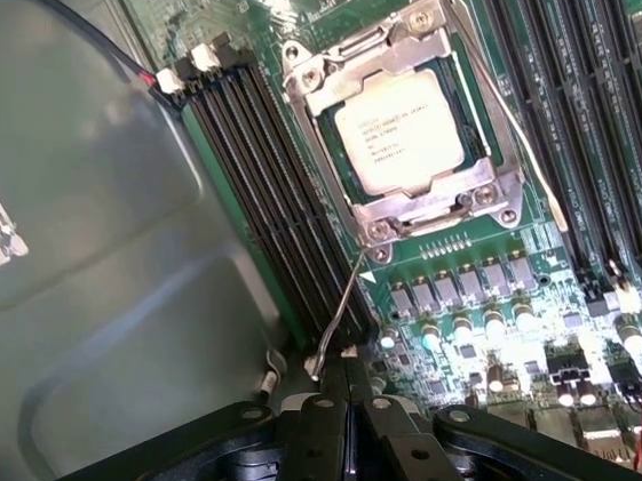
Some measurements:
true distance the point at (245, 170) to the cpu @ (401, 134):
7.3 centimeters
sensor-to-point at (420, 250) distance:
20.3 centimeters
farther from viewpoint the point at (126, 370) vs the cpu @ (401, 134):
the cpu @ (401, 134)
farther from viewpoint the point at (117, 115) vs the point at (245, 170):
the point at (245, 170)
